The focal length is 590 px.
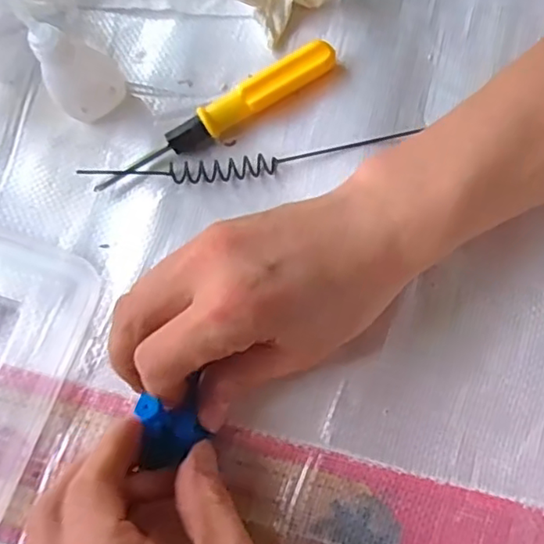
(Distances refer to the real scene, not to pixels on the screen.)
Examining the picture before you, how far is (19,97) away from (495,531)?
336 millimetres

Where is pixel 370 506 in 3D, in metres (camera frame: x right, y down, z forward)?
(0.046, 0.106, 0.273)

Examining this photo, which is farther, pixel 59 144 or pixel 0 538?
pixel 59 144

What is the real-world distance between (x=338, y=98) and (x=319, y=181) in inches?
1.89

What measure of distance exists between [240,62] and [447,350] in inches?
7.80

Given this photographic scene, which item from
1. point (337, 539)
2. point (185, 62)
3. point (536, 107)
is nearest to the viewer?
point (536, 107)

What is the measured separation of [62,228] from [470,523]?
250 millimetres

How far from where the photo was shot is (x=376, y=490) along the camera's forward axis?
274mm

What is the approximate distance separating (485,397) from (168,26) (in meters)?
0.27

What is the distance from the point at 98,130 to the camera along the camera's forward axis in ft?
1.13

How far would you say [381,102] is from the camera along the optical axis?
0.32 metres

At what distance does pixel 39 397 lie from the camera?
311 mm

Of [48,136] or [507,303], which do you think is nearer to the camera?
[507,303]

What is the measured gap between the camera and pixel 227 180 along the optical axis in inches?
12.58

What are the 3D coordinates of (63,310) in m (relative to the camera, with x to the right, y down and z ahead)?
(-0.104, 0.019, 0.320)

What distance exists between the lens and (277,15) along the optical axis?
330mm

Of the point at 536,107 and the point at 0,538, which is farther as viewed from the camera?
the point at 0,538

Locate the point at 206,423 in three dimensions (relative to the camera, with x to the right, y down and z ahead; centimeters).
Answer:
(-2.8, 6.8, 28.0)

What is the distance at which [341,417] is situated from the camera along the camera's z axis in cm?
28.6

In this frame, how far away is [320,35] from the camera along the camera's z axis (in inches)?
13.07

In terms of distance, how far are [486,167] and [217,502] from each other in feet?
0.59

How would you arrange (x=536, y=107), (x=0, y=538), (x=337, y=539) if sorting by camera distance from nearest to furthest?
(x=536, y=107) < (x=337, y=539) < (x=0, y=538)

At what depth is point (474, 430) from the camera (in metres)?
0.27
